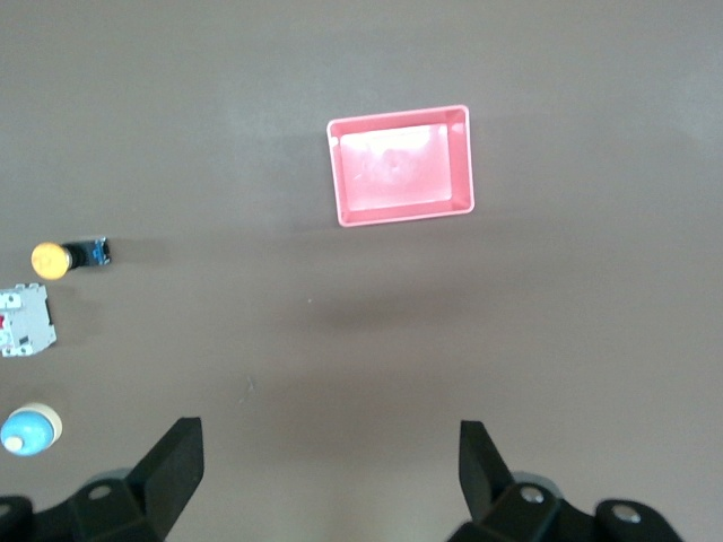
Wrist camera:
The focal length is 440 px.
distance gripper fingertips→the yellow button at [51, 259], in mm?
435 mm
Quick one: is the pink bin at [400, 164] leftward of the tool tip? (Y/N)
N
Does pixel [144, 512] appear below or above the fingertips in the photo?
below
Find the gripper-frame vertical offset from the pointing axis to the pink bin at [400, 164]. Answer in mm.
146 mm up
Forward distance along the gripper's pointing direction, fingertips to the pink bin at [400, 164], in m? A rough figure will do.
0.37 m
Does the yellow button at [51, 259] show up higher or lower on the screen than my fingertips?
higher
